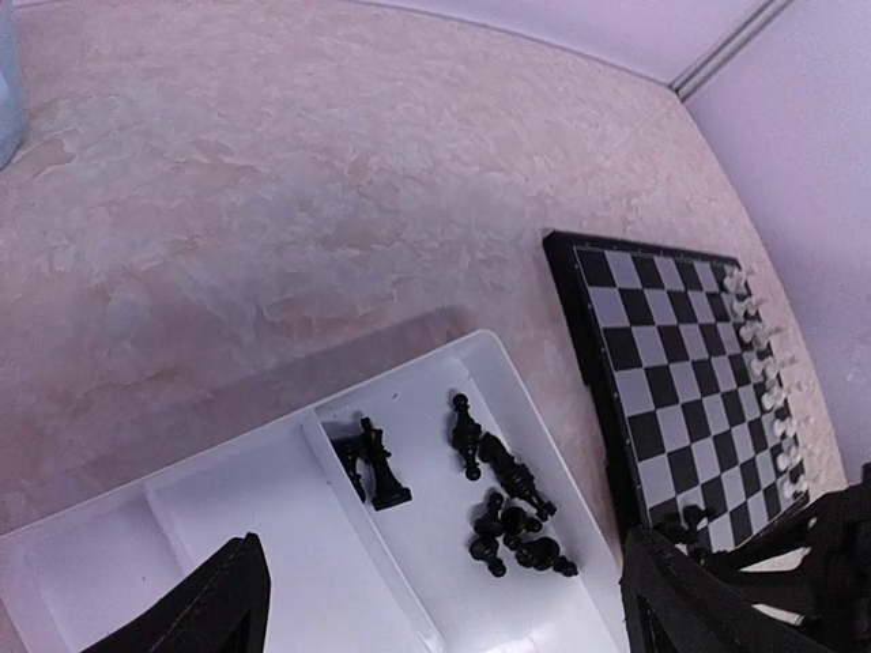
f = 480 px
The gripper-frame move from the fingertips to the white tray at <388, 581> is 2 centimetres to the left, 11 centimetres down and 7 centimetres forward.
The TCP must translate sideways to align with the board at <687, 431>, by 19 centimetres to the right.
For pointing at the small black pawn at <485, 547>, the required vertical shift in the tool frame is down.
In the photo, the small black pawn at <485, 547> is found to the right of the gripper.
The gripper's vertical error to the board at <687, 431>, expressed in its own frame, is 12 centimetres down.
